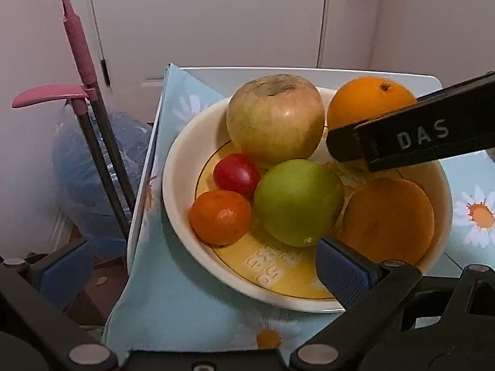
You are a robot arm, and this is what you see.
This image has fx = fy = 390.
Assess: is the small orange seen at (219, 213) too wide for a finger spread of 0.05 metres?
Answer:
No.
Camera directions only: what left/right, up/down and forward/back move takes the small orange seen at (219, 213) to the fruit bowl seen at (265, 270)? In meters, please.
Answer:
0.03 metres right, 0.04 metres down, 0.00 metres forward.
